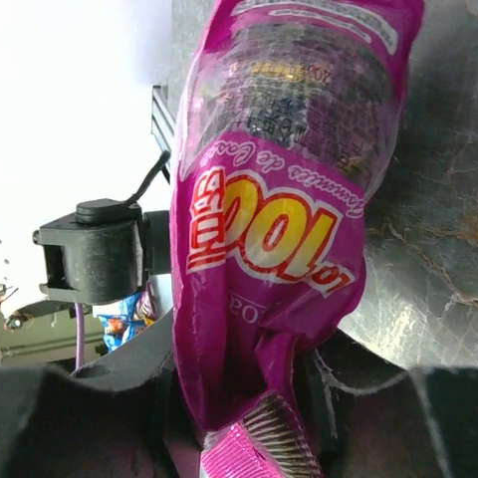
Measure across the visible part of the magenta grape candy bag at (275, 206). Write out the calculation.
Actual span: about 4.3 cm
Endpoints: (175, 185), (365, 226)
Span in pixels = sqrt((365 - 175)^2 + (226 - 185)^2) = 194 px
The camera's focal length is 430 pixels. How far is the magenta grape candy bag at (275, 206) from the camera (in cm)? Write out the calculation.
Distance from the camera = focal length * actual span / span in pixels = 430 * 4.3 / 194 = 9.5 cm
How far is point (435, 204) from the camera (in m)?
0.17
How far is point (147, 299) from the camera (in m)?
0.78
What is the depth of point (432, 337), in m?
0.18
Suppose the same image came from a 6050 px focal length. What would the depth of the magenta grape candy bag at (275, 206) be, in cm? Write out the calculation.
Distance from the camera = focal length * actual span / span in pixels = 6050 * 4.3 / 194 = 134.1 cm
